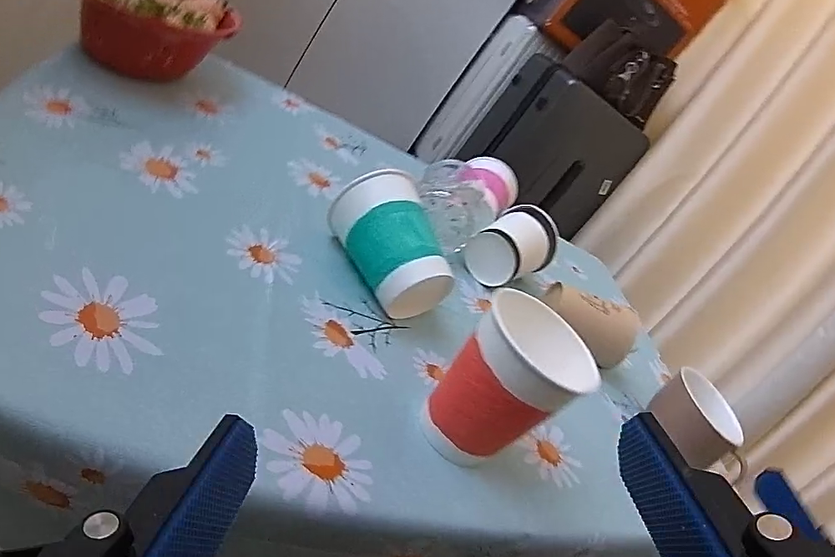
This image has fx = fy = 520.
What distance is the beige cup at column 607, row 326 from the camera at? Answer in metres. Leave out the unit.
0.486
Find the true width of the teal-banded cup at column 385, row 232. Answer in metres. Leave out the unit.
0.062
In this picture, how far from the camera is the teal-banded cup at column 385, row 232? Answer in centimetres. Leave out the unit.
35.9
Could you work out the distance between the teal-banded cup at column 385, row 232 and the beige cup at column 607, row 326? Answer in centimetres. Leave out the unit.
25.0
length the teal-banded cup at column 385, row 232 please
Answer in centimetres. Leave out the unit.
11.0
